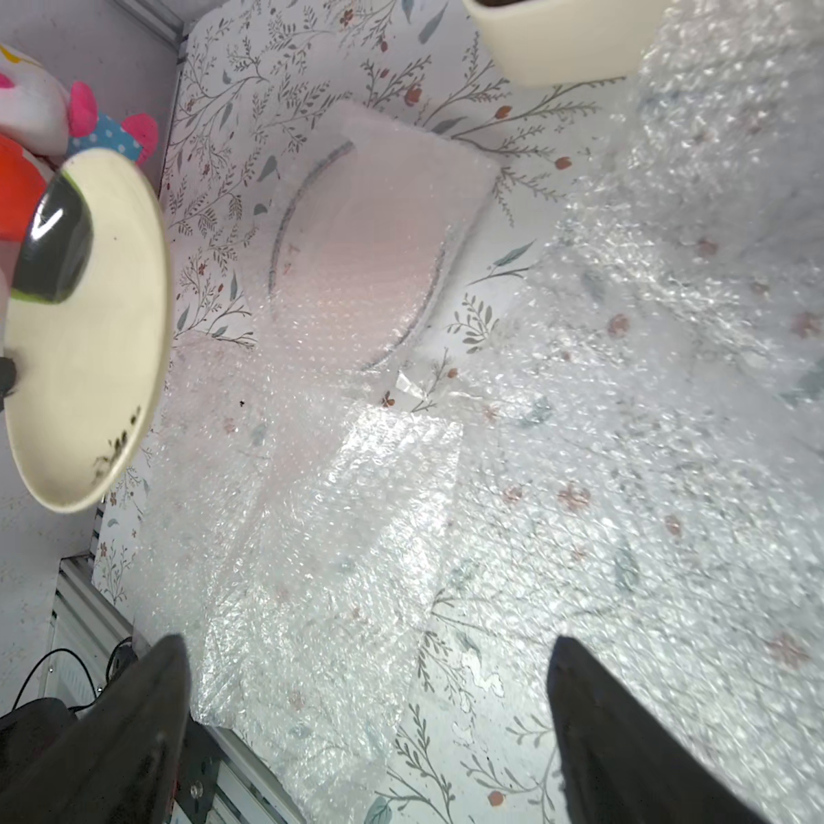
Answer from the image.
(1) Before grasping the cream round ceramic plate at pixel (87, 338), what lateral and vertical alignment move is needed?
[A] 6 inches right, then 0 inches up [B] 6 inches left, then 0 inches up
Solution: B
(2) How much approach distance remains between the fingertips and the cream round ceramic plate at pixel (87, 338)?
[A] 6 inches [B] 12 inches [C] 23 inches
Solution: A
